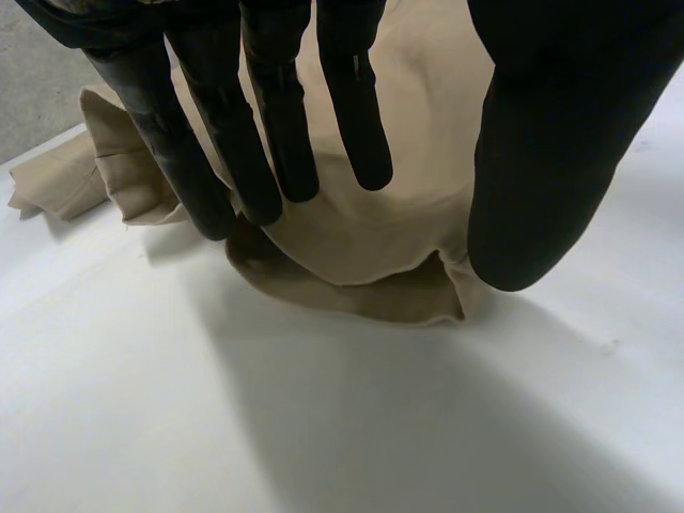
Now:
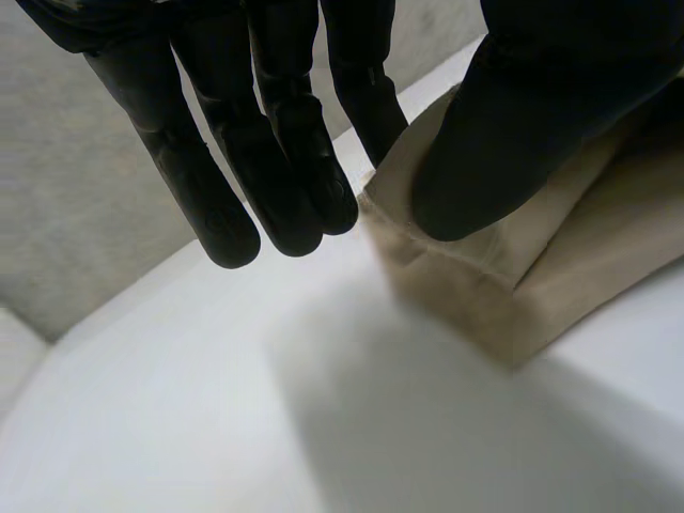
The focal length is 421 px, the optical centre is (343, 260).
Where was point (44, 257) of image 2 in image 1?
out of view
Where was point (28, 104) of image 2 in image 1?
out of view
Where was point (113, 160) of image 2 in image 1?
out of view
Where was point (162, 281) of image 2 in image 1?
out of view
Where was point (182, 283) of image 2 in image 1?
out of view
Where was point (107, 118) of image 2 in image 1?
out of view
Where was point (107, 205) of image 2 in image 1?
out of view
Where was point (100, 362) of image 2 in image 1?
out of view
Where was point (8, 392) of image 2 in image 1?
out of view
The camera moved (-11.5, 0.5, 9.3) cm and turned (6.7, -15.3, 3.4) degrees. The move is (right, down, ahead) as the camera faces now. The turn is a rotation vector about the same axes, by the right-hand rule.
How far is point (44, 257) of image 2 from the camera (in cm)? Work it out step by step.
Match in image 1: out of view, so can't triangulate
Depth ≈ 60.1 cm
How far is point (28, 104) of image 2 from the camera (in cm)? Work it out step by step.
Match in image 1: out of view, so can't triangulate
Depth ≈ 54.6 cm
